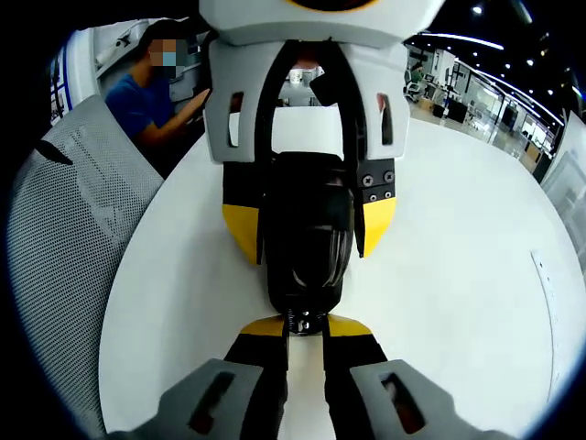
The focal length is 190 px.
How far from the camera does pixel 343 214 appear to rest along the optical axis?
3.42 inches

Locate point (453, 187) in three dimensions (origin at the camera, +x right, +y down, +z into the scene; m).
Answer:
(0.230, -0.057, 0.220)

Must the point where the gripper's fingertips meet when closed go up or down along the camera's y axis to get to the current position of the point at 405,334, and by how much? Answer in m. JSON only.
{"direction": "down", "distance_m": 0.018}

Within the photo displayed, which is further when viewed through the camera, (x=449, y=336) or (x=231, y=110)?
(x=449, y=336)

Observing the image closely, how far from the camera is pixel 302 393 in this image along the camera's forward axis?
9.1 cm

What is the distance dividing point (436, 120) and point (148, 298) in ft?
13.866

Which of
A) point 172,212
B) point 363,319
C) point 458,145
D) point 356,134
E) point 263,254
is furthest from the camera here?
point 458,145

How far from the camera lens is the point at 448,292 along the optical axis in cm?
12.8

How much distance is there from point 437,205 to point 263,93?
225 millimetres

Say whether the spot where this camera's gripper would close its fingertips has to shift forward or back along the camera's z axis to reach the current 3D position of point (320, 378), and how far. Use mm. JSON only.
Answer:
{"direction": "back", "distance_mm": 27}

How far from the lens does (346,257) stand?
93 mm

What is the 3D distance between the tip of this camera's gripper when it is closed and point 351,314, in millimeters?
33

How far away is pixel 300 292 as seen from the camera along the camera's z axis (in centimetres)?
10.6

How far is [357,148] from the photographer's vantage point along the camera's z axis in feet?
0.290

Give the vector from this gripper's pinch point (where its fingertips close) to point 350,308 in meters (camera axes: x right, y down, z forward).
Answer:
(0.033, -0.002, 0.004)

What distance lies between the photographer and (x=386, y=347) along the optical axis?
4.25 inches

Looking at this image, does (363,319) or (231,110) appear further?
(363,319)

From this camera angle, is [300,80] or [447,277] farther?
[300,80]

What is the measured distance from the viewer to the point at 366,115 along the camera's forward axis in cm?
7.7

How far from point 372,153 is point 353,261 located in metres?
0.094

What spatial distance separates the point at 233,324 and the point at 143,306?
0.095m

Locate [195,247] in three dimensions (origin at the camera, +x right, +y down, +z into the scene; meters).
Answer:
(-0.099, 0.020, 0.165)

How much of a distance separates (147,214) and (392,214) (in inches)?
10.66

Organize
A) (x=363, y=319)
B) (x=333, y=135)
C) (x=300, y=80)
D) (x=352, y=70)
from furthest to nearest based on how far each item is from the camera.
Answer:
(x=300, y=80)
(x=333, y=135)
(x=363, y=319)
(x=352, y=70)

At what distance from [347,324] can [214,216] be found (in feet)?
0.533

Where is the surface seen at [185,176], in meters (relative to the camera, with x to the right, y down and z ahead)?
(-0.167, -0.072, 0.243)

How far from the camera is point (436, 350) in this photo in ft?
0.325
